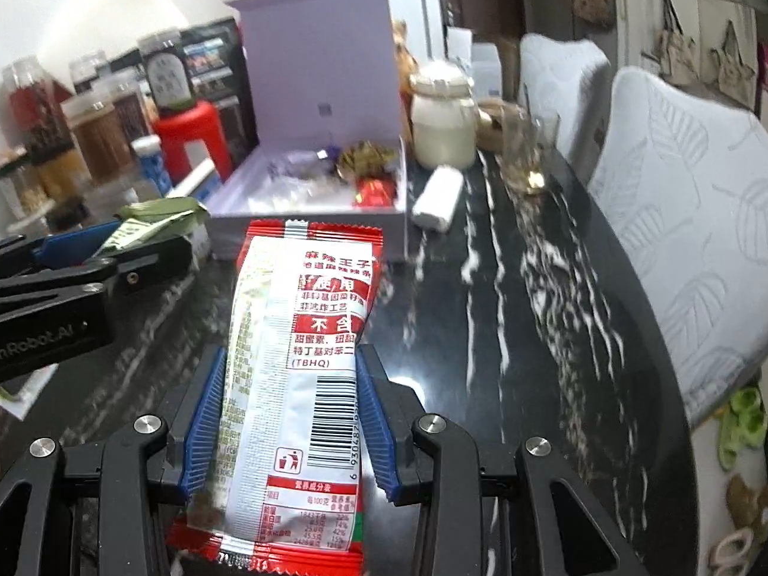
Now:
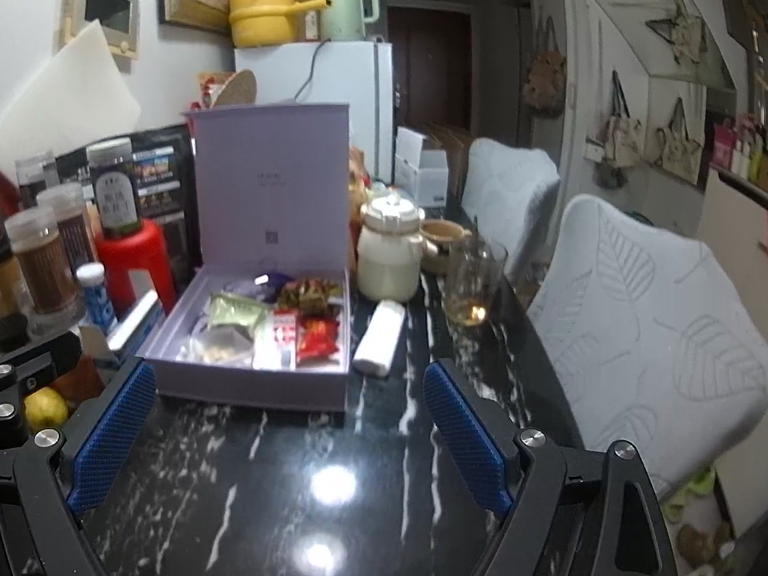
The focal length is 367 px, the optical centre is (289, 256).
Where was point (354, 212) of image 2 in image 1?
[404, 83]
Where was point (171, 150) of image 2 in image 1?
[221, 41]
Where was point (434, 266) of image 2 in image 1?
[490, 143]
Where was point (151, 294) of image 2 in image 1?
[207, 162]
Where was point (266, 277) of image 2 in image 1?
[324, 153]
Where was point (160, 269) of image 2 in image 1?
[215, 142]
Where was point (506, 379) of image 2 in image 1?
[569, 239]
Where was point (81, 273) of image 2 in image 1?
[137, 144]
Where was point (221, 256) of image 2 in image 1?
[277, 133]
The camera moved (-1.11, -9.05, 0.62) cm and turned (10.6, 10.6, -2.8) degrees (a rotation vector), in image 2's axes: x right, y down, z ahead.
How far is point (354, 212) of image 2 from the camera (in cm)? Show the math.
In image 1: (404, 83)
Lens distortion: too large to triangulate
Estimated depth ≈ 53.7 cm
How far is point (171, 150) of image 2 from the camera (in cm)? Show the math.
In image 1: (221, 41)
Lens distortion: too large to triangulate
Estimated depth ≈ 52.4 cm
